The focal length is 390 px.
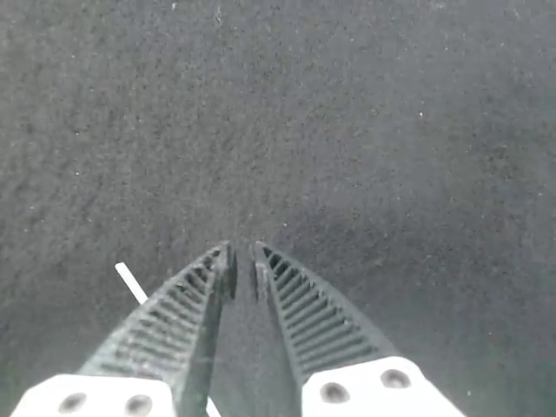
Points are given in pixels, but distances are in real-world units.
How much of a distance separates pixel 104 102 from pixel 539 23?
0.210m

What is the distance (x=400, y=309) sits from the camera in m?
0.165

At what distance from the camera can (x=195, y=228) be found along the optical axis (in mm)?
167

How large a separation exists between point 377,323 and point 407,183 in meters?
0.062

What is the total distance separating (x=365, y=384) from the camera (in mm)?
76

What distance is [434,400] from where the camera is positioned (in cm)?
7.3

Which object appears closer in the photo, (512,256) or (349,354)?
(349,354)

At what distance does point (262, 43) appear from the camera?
0.183 meters

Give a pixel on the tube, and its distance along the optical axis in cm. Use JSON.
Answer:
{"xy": [130, 280], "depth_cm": 16.3}

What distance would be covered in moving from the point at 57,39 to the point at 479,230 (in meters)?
0.207

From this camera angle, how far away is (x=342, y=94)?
18.0 cm

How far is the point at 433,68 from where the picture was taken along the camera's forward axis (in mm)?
184

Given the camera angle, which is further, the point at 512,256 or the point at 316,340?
the point at 512,256

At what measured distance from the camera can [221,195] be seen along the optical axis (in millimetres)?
170

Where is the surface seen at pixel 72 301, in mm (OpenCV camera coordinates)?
(-81, 39, 160)

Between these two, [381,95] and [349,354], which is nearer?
[349,354]

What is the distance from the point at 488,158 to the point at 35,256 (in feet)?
0.656

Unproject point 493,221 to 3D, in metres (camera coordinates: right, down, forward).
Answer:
(0.096, 0.007, 0.172)
